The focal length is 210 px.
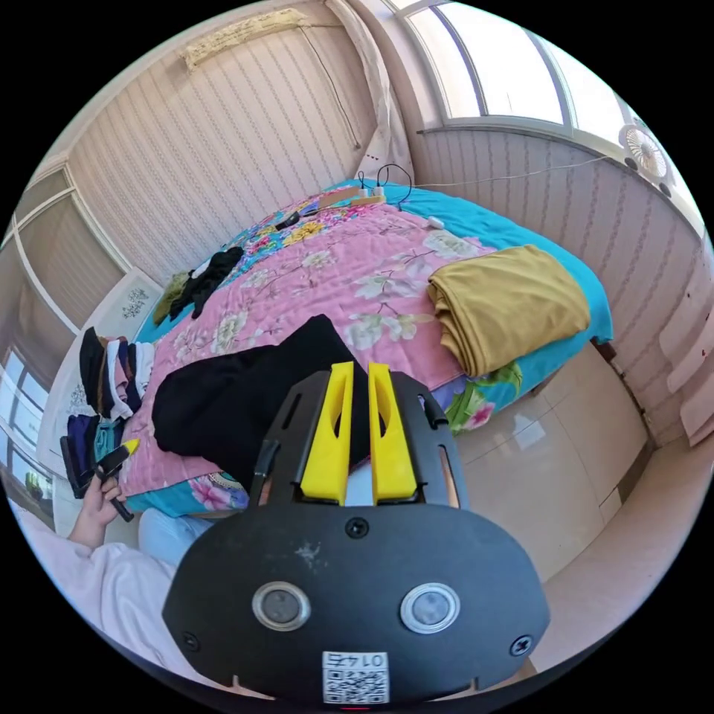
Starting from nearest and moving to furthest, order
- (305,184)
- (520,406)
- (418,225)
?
1. (418,225)
2. (520,406)
3. (305,184)

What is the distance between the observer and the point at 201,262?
1.466 metres

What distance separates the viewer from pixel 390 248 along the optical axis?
51.8cm

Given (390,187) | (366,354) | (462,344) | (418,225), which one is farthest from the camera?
(390,187)

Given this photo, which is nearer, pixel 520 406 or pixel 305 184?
pixel 520 406

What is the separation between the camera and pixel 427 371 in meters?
0.298

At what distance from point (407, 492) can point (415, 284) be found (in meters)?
0.415

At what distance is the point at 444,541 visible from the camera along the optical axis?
1.52 inches

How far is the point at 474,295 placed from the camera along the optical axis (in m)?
0.279

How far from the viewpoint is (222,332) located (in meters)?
0.576

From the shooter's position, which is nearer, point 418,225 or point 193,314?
point 418,225

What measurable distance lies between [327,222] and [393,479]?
103.3 centimetres

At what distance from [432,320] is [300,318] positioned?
286mm

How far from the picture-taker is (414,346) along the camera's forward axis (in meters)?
0.323

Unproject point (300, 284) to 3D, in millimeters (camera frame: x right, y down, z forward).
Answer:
(-163, -226, 550)

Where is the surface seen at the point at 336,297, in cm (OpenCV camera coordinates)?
(-5.0, -15.4, 45.8)

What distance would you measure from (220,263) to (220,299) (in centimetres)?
33.7

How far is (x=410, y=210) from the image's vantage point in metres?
0.639

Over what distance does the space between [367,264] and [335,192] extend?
1169 millimetres

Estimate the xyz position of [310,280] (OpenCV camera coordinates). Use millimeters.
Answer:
(-135, -237, 547)

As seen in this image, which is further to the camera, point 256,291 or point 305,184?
point 305,184

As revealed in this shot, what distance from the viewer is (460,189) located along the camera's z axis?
1.076m

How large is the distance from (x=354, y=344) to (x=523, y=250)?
1.325 feet
